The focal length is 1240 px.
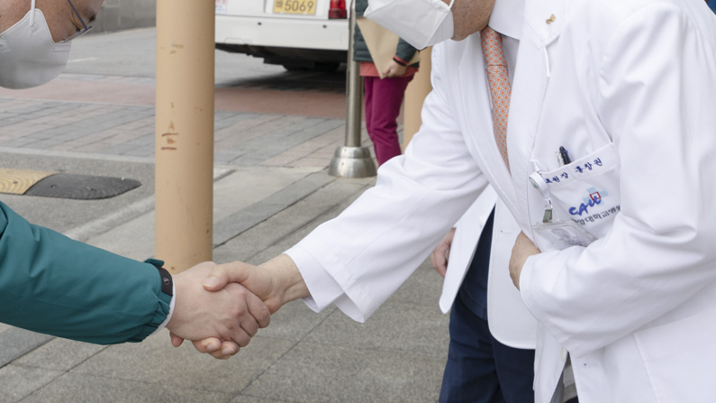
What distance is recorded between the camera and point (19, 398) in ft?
13.7

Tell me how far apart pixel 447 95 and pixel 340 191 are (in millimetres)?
5356

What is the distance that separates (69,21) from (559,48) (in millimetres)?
821

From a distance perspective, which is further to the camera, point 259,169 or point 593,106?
point 259,169

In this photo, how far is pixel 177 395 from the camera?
422cm

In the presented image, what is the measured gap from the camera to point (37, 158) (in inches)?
336

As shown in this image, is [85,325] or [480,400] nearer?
[85,325]

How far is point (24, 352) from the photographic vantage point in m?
4.62

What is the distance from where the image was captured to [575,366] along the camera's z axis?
1940 millimetres

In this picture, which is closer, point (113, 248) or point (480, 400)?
point (480, 400)

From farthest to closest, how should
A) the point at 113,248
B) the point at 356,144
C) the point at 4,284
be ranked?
the point at 356,144, the point at 113,248, the point at 4,284

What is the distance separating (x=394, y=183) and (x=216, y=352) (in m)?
0.49

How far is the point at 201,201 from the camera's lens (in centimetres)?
531

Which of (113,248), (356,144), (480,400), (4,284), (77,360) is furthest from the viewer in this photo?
(356,144)

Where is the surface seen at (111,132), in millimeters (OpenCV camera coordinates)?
(-1971, -551, 9817)

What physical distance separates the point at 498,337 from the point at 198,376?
201 cm

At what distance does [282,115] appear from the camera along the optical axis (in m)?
11.4

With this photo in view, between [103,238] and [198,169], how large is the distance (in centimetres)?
112

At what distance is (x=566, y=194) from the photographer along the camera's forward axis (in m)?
1.83

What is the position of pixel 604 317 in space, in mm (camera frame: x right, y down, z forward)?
(341, 159, 1780)

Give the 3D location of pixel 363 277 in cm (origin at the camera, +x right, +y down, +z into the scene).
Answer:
(1, 15, 249)

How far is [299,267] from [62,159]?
6323mm

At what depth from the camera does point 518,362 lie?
2.72m
